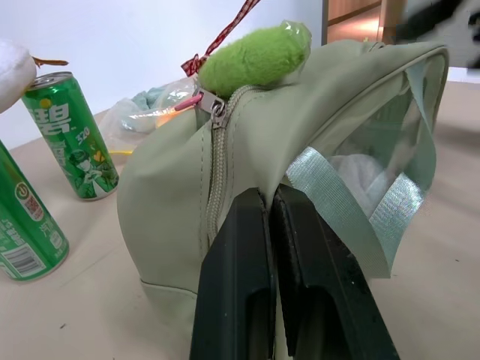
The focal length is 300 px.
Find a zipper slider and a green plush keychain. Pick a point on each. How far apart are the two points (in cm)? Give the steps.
Zipper slider: at (211, 103), depth ≈ 12.9 cm
Green plush keychain: at (271, 54), depth ≈ 12.0 cm
Difference in the image plane ≈ 3.1 cm
Depth difference = 12.9 - 12.0 = 0.9 cm
Straight-line distance = sqrt(difference in the image plane^2 + depth difference^2) = sqrt(3.1^2 + 0.9^2) = 3.2 cm
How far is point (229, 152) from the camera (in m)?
0.118
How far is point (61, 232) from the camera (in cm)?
29.1
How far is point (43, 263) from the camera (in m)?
0.269
